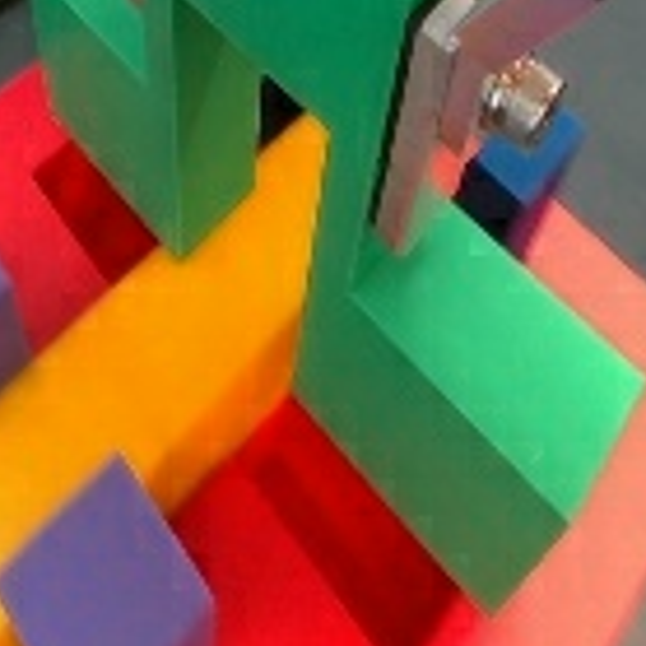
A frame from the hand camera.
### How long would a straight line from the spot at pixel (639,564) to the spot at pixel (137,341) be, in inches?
5.6in.

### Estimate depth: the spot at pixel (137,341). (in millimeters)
185mm.

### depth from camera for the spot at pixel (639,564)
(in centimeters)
21.2cm.

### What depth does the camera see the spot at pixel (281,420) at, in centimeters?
25.3cm.

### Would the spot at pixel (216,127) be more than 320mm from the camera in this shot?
No.

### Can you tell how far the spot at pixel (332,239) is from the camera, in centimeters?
14.7cm.

